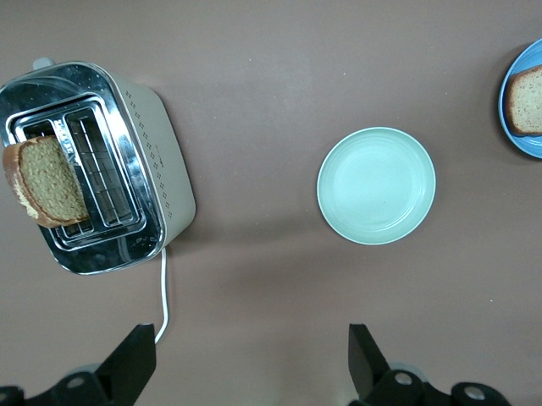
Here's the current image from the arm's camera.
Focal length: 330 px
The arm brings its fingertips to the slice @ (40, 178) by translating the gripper 10 inches left, 3 inches up and 8 inches forward.
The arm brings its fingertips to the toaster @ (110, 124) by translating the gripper 7 inches left, 5 inches up and 9 inches forward.
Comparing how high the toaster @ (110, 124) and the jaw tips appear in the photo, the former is higher.
